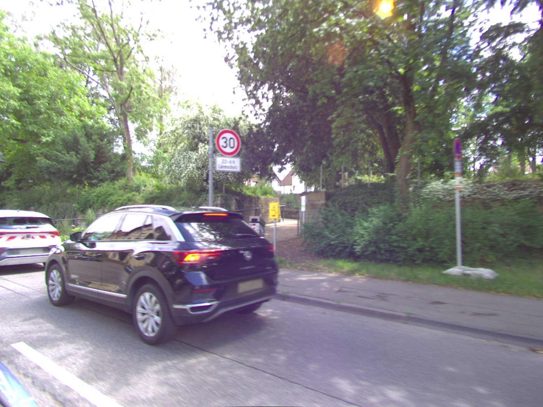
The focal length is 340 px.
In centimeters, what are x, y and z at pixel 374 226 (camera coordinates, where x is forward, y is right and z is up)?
(835, 253, -54)

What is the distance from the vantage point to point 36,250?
27.6 feet

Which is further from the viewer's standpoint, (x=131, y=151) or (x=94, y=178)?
(x=94, y=178)

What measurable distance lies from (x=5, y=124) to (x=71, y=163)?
15.9 feet

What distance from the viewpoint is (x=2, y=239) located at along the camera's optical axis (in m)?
7.92

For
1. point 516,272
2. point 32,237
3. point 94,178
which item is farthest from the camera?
point 94,178

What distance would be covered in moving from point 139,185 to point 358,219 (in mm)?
13035

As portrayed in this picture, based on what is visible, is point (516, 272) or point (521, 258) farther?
point (521, 258)

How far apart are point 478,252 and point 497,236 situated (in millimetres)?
1046

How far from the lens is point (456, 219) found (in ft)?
26.4

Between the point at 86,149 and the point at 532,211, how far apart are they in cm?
2026

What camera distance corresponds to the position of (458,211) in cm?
789

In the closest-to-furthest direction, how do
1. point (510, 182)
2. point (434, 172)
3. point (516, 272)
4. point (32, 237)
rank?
point (516, 272) < point (32, 237) < point (510, 182) < point (434, 172)

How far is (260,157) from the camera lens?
12.3 m

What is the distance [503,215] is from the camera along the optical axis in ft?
25.2

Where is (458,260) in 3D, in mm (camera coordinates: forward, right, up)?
(7092, 3881, -1151)

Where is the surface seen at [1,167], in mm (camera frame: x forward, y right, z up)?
(24035, -19412, 2499)

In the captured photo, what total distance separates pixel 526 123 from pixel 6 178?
33.4 meters

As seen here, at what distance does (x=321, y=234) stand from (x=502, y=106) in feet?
16.5

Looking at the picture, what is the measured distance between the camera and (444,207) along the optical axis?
8555mm

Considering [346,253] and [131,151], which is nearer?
[346,253]

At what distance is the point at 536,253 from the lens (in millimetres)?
7821

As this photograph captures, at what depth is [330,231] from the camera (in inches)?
346
